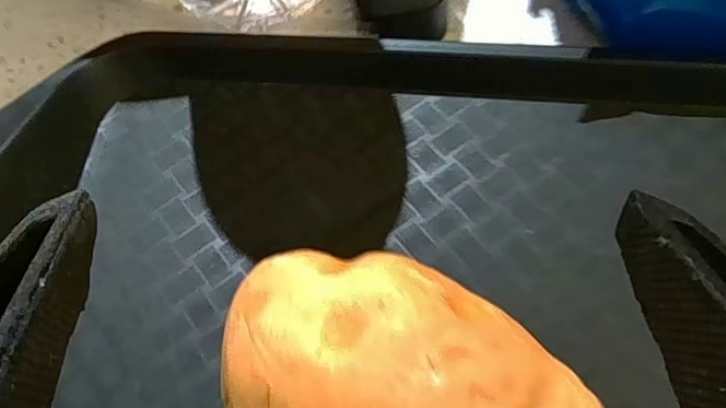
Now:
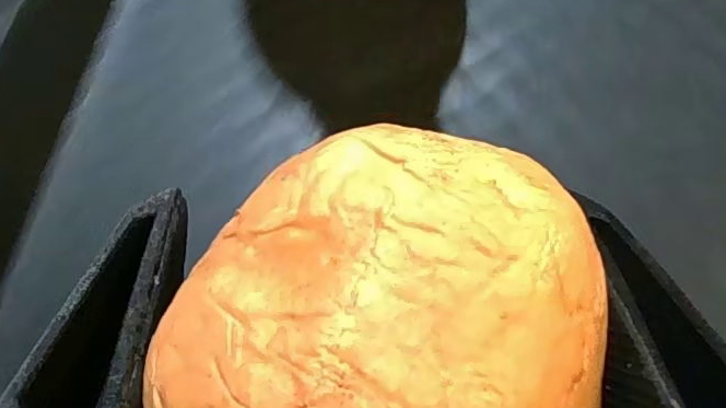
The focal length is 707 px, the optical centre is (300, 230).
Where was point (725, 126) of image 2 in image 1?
hidden
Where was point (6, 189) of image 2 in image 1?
out of view
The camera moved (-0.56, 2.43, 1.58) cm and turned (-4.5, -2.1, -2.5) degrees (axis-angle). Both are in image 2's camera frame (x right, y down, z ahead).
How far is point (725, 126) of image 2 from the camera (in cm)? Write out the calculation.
Same point in image 1: hidden, so can't triangulate
Depth ≈ 18.9 cm
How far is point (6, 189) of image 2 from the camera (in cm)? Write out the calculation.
Same point in image 1: out of view, so can't triangulate
Depth ≈ 20.4 cm
